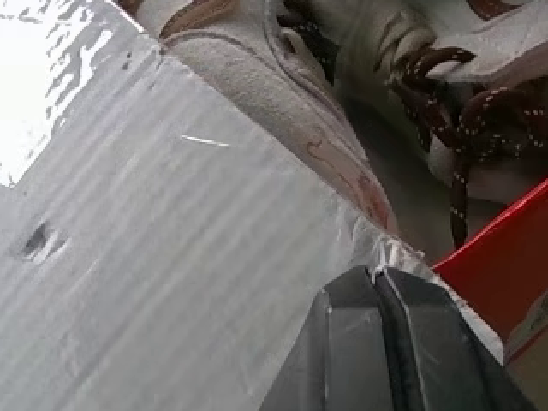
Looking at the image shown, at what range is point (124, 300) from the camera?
0.116 m

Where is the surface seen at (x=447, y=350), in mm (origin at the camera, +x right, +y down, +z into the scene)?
(18, 15, 69)

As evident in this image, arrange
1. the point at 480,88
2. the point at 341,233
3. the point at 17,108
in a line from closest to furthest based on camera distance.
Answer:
the point at 341,233, the point at 17,108, the point at 480,88

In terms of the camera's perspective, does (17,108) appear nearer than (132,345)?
No

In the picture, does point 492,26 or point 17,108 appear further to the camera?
point 492,26

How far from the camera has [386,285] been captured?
0.084 m

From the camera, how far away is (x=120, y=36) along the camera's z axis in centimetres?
13.3

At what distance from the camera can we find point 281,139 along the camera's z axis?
0.124 meters

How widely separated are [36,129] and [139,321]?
4.7 cm

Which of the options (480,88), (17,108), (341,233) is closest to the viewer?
(341,233)

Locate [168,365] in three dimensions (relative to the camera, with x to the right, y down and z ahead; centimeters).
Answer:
(-1.7, 2.6, 10.9)

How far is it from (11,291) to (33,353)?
1.3 centimetres

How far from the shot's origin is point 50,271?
0.125 meters

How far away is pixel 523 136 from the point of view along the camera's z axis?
0.158 m

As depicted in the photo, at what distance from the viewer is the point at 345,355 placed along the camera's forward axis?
0.069 meters

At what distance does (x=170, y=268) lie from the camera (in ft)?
0.375

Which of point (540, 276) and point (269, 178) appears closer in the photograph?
point (269, 178)

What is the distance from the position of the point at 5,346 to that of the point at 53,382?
0.014 m

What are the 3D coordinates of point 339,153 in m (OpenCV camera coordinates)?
(0.013, -0.010, 0.130)

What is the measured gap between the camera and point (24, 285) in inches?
5.00

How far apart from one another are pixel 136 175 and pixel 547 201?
0.074m

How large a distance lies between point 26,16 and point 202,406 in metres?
0.092

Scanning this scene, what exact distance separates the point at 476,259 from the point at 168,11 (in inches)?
3.52
